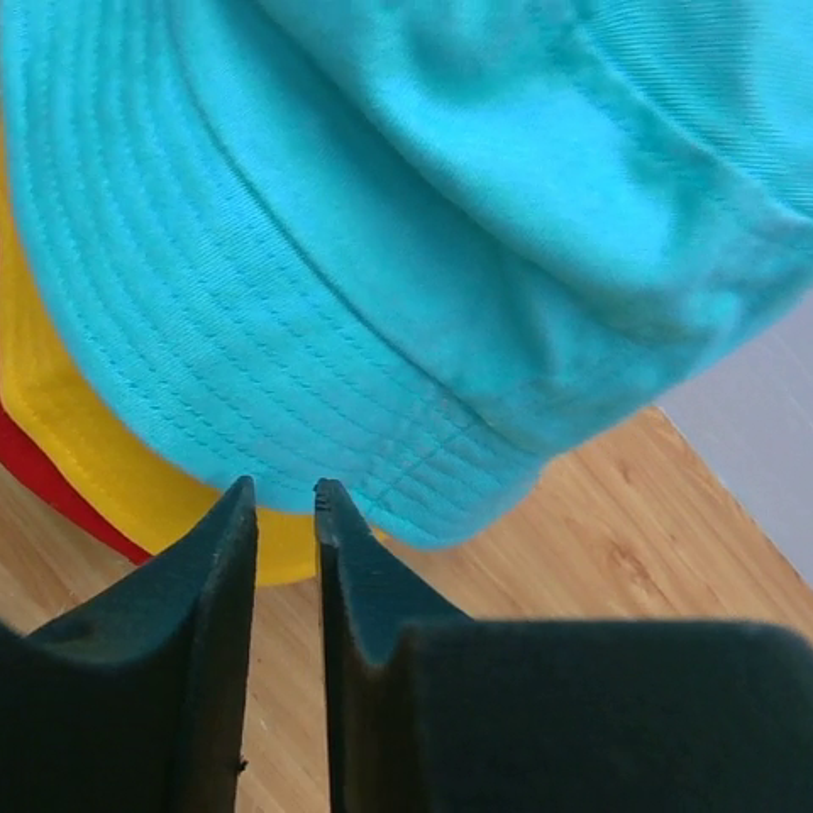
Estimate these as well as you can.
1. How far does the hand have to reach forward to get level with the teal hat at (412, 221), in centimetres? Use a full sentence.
Along where the gripper points, the separation between its tips and the teal hat at (412, 221) is 4.3 centimetres.
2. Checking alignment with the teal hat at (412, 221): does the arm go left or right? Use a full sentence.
The teal hat at (412, 221) is positioned to the gripper's right.
